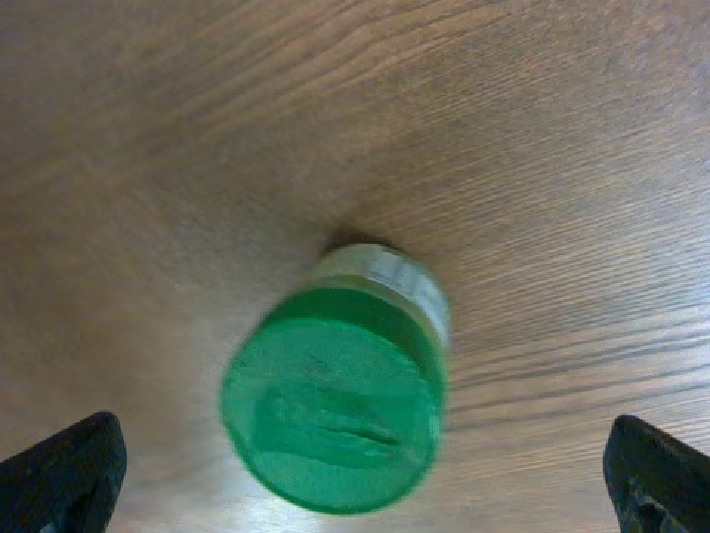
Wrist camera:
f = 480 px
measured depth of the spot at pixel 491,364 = 210 millimeters
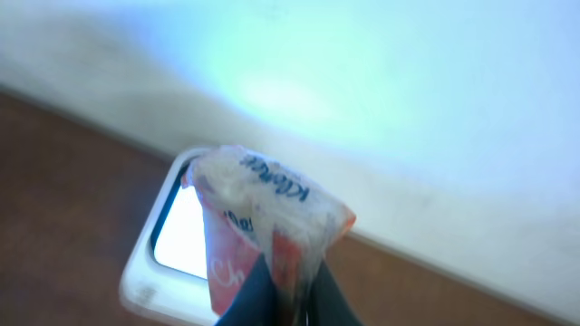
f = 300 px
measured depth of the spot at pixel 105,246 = 257 millimeters
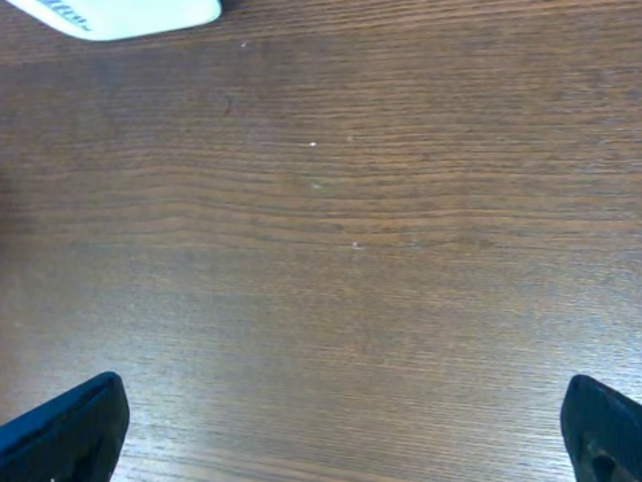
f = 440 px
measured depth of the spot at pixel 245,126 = 226 millimeters
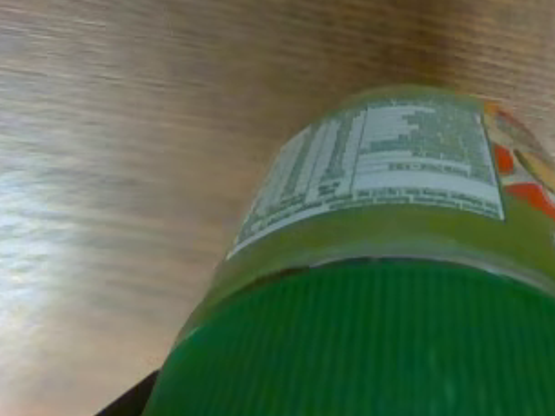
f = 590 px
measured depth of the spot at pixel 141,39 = 162 millimeters
